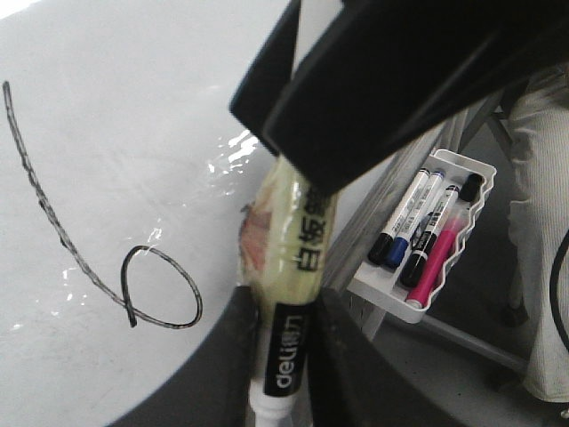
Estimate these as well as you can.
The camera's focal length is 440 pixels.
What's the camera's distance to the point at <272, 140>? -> Approximately 9.2cm
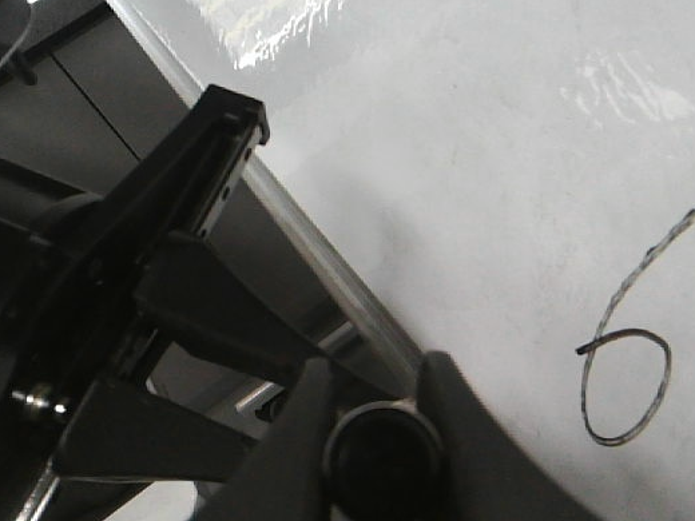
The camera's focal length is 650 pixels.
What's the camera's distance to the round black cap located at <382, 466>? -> Approximately 8.7cm
